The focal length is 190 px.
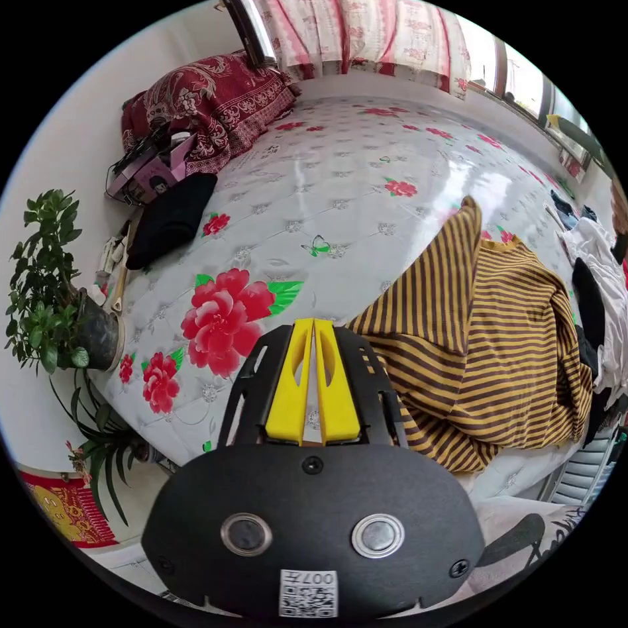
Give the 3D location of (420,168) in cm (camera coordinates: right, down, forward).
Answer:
(29.3, -40.5, 37.0)

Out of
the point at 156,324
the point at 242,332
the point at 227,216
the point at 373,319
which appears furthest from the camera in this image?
the point at 227,216

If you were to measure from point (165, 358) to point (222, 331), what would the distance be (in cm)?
14.7

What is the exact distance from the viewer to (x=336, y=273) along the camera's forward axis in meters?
0.28

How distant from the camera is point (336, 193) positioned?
14.00 inches

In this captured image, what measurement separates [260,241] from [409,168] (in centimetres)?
44.0

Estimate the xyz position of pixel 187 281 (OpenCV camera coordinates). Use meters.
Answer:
(-0.265, -0.070, 0.333)

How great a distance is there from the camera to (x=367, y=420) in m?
0.06

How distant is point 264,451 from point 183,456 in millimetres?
332

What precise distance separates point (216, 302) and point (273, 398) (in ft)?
0.93

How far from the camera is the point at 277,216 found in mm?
352

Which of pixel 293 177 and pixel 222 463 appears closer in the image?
pixel 222 463

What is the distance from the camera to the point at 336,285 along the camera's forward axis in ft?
0.91

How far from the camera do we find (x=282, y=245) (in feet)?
1.05

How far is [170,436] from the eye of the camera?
224 millimetres

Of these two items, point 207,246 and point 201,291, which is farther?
point 207,246

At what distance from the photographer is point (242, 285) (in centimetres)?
30.2

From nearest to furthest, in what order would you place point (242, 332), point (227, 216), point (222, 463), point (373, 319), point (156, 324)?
point (222, 463)
point (373, 319)
point (242, 332)
point (156, 324)
point (227, 216)

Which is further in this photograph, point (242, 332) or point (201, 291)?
point (201, 291)

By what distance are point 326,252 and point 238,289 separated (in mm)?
162

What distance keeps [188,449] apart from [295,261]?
0.37 meters

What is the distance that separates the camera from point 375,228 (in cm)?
30.7

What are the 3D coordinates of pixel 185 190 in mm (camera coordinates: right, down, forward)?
(-356, -346, 377)
